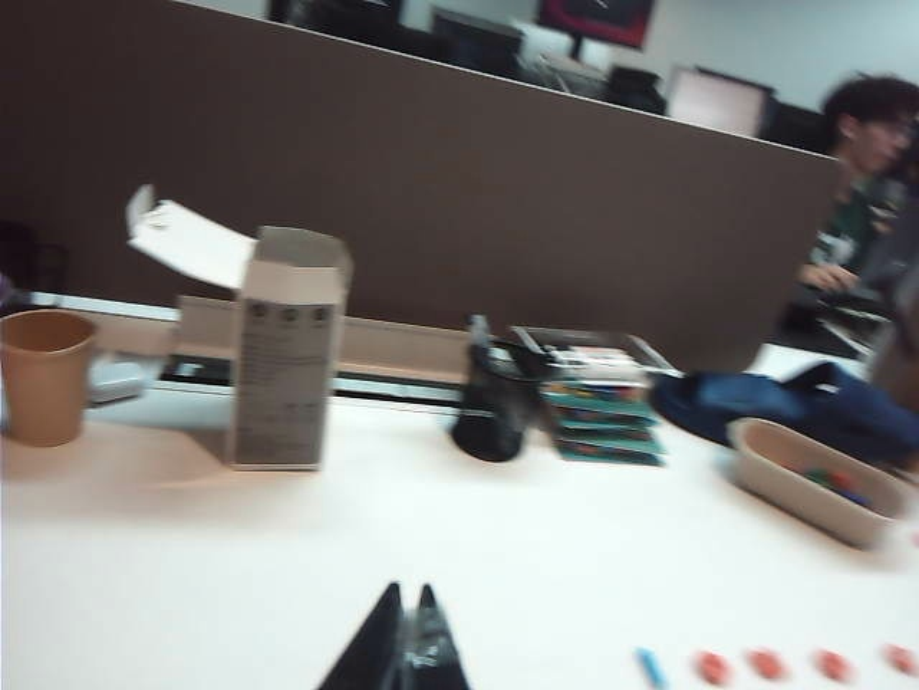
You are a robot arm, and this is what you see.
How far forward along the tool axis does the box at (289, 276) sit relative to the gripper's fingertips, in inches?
15.4 in.
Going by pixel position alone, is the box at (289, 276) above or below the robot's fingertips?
Above.
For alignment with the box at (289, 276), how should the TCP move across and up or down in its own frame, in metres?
Left 0.133 m / down 0.114 m.
